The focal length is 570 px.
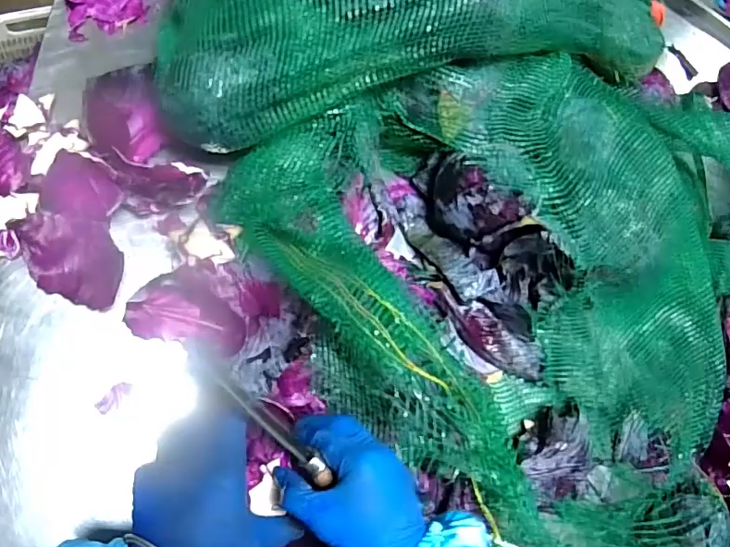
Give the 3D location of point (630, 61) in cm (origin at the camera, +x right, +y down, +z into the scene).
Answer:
(33.2, -26.4, 60.5)

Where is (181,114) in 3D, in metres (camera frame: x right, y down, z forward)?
(-0.150, -0.143, 0.467)

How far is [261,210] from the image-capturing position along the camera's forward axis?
19.63 inches

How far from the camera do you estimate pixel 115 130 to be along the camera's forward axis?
46.9 cm

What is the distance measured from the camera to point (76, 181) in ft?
1.483

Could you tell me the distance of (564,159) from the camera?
55.5 centimetres

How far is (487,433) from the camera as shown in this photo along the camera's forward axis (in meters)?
0.486

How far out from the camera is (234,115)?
1.551 feet

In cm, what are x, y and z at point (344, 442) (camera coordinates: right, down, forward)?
(-1.2, 11.2, 37.0)

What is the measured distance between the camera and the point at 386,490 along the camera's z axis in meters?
0.352

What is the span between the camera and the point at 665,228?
0.569 m

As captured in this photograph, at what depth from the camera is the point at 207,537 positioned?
0.324 meters
